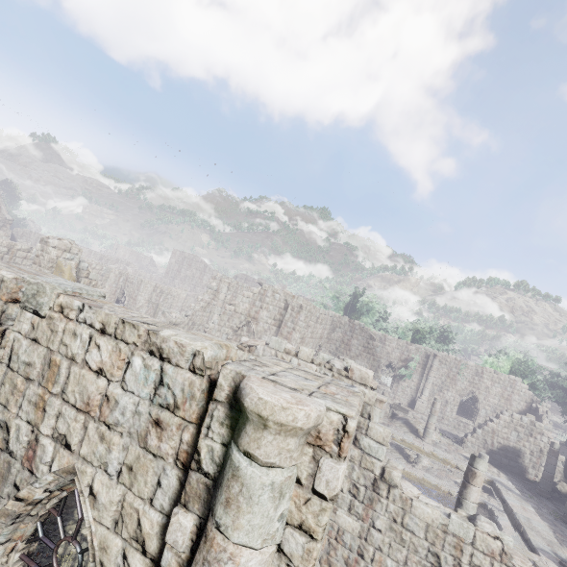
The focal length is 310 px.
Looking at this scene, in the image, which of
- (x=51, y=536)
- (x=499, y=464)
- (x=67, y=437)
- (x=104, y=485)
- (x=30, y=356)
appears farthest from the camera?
(x=499, y=464)

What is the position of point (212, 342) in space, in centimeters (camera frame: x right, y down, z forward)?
(-83, 70, 357)

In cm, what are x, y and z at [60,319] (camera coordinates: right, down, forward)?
(-294, 49, 399)

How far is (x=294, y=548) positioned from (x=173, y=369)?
6.42ft

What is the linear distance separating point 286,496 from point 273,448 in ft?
1.51

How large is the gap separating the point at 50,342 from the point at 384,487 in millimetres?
8505

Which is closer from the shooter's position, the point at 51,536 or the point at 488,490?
the point at 51,536

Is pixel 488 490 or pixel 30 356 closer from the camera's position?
pixel 30 356

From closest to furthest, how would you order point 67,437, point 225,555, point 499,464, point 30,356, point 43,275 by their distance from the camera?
point 225,555 < point 67,437 < point 30,356 < point 43,275 < point 499,464

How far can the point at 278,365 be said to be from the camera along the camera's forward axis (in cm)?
354

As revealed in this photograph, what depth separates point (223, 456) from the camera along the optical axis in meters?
2.75

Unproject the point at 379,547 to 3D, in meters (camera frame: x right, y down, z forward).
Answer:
(2.48, 6.86, 7.95)

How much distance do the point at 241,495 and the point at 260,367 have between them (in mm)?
1119

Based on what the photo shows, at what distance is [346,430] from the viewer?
246cm

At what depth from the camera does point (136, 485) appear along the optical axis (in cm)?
325

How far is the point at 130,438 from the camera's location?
3.37 metres

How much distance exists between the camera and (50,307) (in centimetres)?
408

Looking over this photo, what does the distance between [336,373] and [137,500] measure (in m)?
6.72

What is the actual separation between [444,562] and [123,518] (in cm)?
823

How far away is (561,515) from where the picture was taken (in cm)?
1716

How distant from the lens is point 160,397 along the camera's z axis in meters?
3.32

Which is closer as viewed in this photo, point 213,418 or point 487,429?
point 213,418

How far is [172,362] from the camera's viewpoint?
131 inches
